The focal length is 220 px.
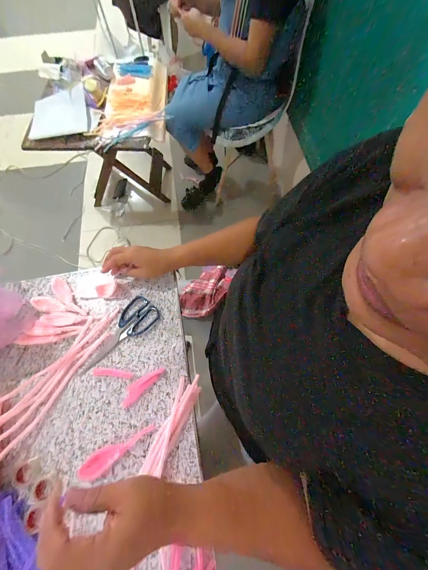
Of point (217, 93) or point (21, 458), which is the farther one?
point (217, 93)

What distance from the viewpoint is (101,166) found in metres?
1.35

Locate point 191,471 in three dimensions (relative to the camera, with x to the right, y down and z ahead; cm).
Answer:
(-3.8, 31.0, 37.0)

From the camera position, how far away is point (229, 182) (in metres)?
1.37

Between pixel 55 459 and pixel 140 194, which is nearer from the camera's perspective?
pixel 55 459

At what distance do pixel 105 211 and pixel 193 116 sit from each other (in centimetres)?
76.7

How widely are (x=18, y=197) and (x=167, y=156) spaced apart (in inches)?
39.35

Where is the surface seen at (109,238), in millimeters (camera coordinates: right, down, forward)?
(-632, -280, 1344)

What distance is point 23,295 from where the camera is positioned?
1.603ft

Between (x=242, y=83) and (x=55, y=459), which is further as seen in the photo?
(x=242, y=83)

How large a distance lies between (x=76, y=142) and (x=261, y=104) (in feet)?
2.58

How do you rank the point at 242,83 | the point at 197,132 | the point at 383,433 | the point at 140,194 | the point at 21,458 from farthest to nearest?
the point at 140,194, the point at 197,132, the point at 242,83, the point at 21,458, the point at 383,433

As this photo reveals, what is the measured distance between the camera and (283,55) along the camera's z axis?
0.76 metres

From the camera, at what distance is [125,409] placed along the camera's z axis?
40.3cm

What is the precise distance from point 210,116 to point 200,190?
1.366ft

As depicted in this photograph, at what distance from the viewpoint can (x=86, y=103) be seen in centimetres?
95.8

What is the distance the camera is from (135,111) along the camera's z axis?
977 mm

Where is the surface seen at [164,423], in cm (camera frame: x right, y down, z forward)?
(-8.7, 24.4, 39.2)

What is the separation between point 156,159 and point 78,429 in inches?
61.47

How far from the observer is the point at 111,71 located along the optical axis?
1066 millimetres

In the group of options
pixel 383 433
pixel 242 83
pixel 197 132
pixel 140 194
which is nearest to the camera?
pixel 383 433

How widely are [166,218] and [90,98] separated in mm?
622

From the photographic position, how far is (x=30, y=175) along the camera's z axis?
1462 mm
